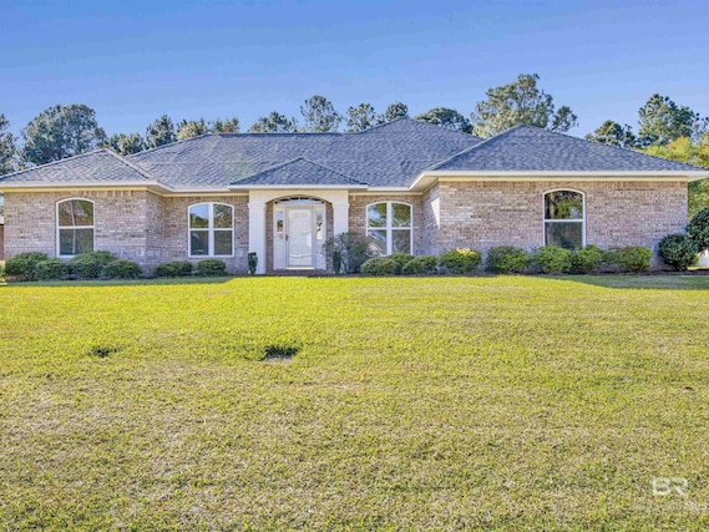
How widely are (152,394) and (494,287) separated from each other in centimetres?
744

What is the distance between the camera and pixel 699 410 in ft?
13.4

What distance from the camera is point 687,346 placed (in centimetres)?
571

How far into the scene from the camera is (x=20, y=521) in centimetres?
261

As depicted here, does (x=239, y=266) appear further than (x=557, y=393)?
Yes

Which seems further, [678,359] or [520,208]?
[520,208]

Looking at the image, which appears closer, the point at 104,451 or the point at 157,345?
the point at 104,451

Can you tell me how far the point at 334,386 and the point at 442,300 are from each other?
419cm

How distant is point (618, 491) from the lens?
2.99m

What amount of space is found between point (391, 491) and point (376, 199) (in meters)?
14.8

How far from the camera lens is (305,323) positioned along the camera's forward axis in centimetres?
650

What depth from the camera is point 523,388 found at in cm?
450

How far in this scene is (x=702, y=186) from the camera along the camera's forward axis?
28459 mm

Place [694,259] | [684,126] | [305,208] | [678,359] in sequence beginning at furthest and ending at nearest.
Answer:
[684,126], [305,208], [694,259], [678,359]

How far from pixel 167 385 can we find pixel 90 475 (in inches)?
56.0

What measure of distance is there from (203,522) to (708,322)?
6988mm

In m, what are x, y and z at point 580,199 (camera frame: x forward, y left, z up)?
(15.51, -7.06, 2.07)

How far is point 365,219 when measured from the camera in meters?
17.2

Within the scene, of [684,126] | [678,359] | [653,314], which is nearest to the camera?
[678,359]

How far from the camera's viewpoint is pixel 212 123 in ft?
142

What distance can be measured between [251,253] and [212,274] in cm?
144

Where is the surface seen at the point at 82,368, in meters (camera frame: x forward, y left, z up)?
(4.81, 2.75, -1.03)

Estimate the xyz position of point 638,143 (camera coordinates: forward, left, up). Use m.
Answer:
(47.69, -27.25, 11.74)
